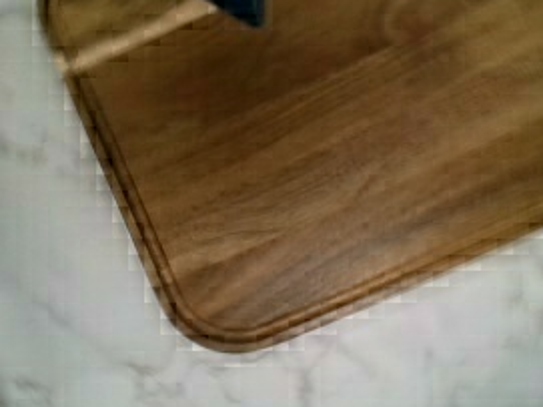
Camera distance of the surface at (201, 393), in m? 0.414 metres.
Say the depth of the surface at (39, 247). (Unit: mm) 425 millimetres.
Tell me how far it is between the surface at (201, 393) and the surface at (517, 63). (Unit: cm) 30.5 centimetres.
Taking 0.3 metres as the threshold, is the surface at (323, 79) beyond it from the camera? Yes.
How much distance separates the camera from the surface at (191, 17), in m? 0.418 metres.
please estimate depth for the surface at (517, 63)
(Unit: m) 0.409 metres.
